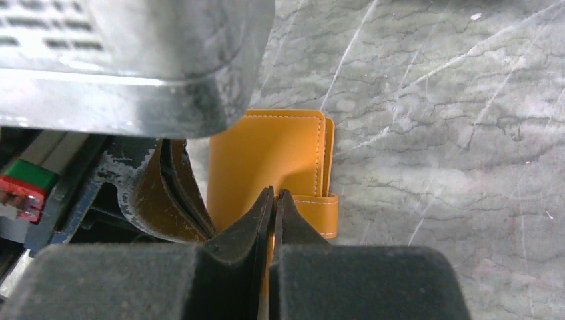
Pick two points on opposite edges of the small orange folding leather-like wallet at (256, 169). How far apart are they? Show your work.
Physical size ≈ 7.5 cm
Endpoints: (208, 167), (330, 174)
Size in pixels = √((330 − 208)² + (174 − 167)²) = 122 px
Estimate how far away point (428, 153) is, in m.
0.147
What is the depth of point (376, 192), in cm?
15.6
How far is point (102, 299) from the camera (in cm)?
3.0
